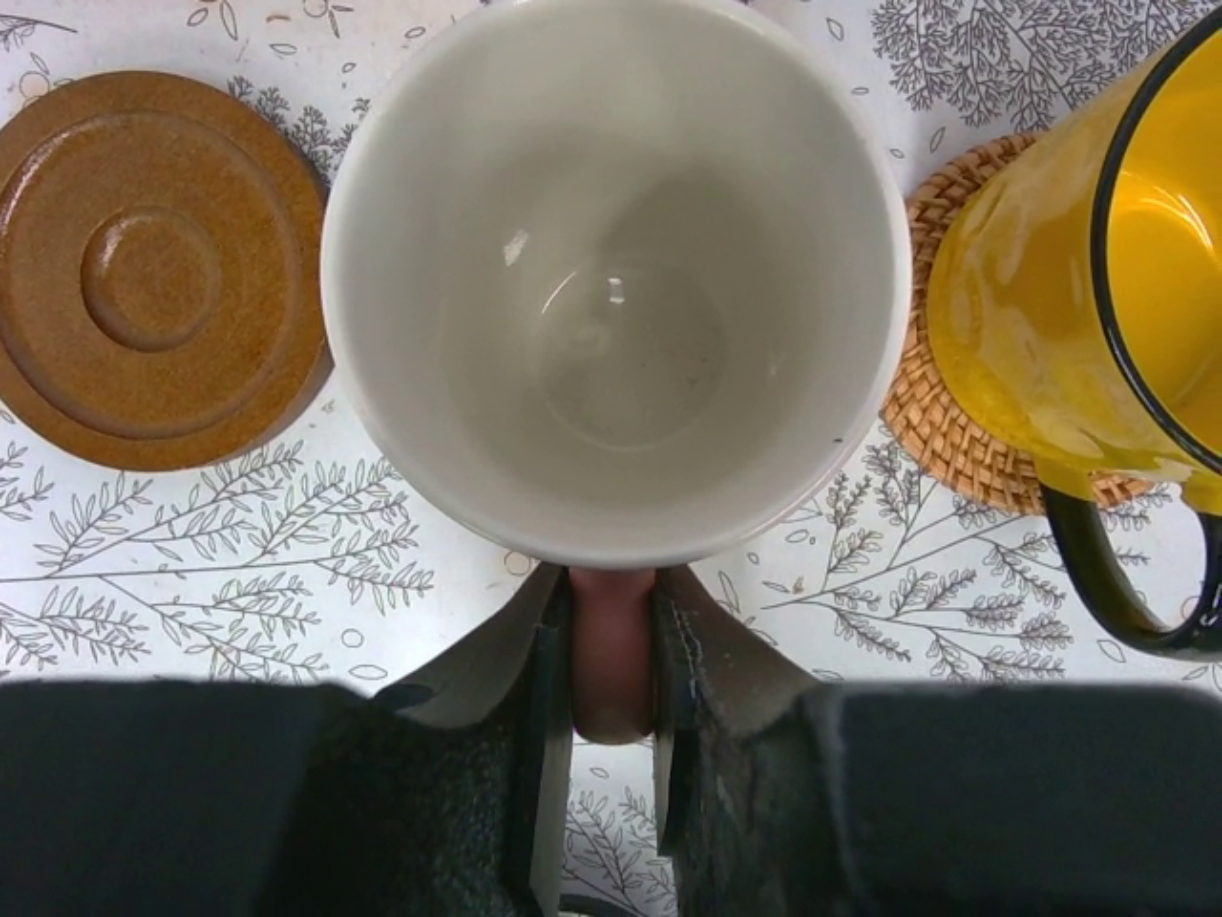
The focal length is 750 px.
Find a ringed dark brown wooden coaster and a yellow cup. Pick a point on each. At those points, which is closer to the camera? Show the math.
Ringed dark brown wooden coaster: at (163, 342), depth ≈ 21.0 cm
Yellow cup: at (1075, 285), depth ≈ 12.6 cm
Comparison: 12.6 < 21.0
Answer: yellow cup
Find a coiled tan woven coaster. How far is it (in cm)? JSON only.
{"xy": [974, 463], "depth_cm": 20.8}
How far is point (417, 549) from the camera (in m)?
0.22
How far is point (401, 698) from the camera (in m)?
0.07
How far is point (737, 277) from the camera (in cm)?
14.4
